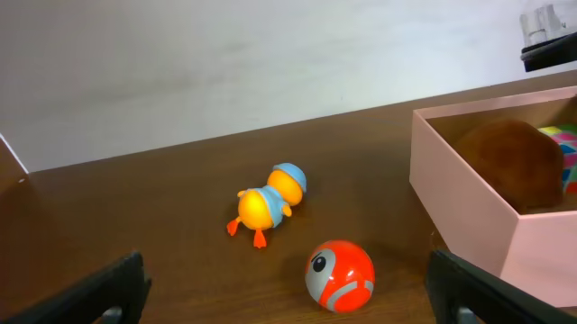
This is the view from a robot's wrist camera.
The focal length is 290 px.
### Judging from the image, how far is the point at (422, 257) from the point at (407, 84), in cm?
43.0 centimetres

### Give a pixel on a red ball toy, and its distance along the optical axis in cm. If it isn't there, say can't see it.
(340, 274), 22.5 centimetres

